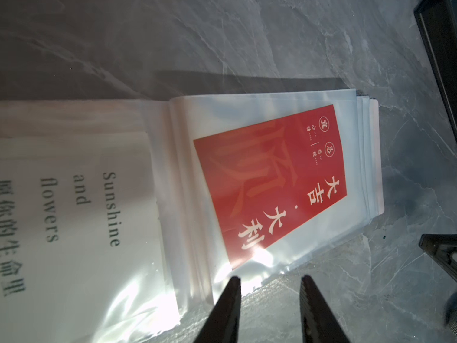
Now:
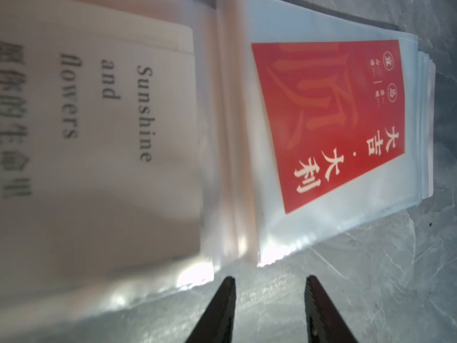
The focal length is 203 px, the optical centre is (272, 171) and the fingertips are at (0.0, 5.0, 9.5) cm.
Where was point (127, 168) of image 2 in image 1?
[100, 254]
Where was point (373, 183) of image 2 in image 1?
[318, 223]
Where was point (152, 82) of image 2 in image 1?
[116, 183]
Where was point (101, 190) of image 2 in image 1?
[81, 275]
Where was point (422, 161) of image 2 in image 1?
[370, 189]
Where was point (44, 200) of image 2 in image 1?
[36, 291]
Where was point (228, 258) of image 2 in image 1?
[193, 300]
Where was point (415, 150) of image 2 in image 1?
[360, 182]
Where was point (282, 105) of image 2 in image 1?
[223, 183]
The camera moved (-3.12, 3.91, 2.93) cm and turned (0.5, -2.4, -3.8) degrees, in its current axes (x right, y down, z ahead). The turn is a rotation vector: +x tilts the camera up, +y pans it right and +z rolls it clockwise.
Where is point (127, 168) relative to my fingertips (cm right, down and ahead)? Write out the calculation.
In image 1: (100, 254)
Lens distortion: small, but non-square pixels can throw off triangulation
Estimated depth ~ 8.8 cm
Right of the camera = (x - centre x) * depth / focal length = (127 - 272) * 8.8 / 203 = -6.3 cm
Down from the camera = (y - centre y) * depth / focal length = (168 - 171) * 8.8 / 203 = -0.1 cm
Offset = (right, down, depth) - fingertips = (-6.3, -0.1, 8.8) - (0.0, 5.0, 9.5) = (-6.3, -5.1, -0.7) cm
Would closing now pinch that exact spot? no
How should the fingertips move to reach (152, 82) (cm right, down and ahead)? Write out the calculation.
In image 1: (116, 183)
Lens distortion: small
With the camera's turn undone = (116, 183) rotated by (-0.5, 2.4, 3.8) degrees = (129, 175)
Disparity in y = 175 - 82 = 93 px
Pixels from centre = 175 - 171 = 4 px
Depth = (focal length * move down - pixels from centre * move ahead) / disparity = (203 * 3.91 - 4 * 2.93) / 93 = (793.73 - 11.72) / 93 = 782.01 / 93 = 8.4 cm
Right of the camera ~ -4.9 cm
Down from the camera ~ -3.5 cm
Offset = (right, down, depth) - fingertips = (-4.9, -3.5, 8.4) - (0.0, 5.0, 9.5) = (-4.9, -8.5, -1.1) cm
Would closing now pinch that exact spot? no
